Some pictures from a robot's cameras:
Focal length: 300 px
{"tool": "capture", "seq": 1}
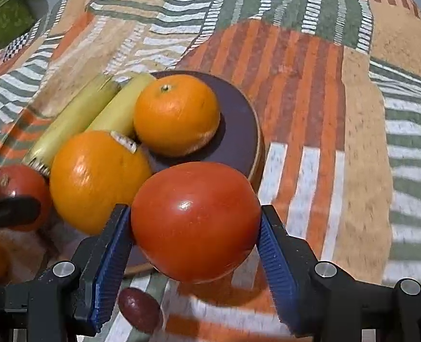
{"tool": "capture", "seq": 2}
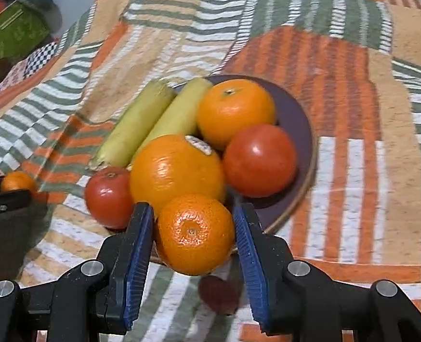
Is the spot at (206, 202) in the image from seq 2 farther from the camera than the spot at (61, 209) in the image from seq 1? Nope.
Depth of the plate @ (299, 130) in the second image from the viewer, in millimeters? 225
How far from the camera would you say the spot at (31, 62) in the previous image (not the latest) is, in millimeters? 390
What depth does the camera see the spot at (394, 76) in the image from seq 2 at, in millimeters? 298
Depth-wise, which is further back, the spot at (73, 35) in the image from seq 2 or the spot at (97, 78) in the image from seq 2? spot at (73, 35) in the image from seq 2
